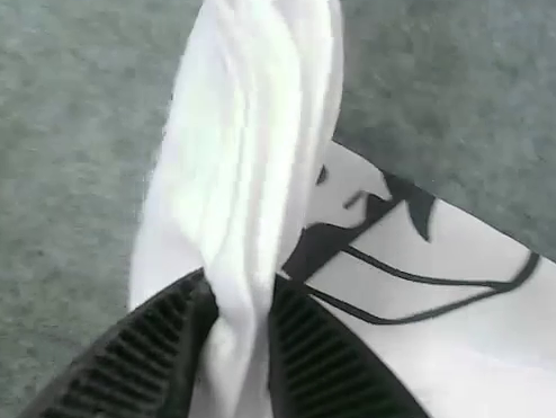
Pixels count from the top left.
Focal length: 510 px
Query: Tell me the distance between the camera and the point at (335, 216).
Result: 20 cm
Query: Tell me the distance between the camera and the white printed cotton shirt located at (450, 341).
Result: 20 cm
Query: Tell me the distance between the camera and the point at (295, 389).
Result: 9 cm
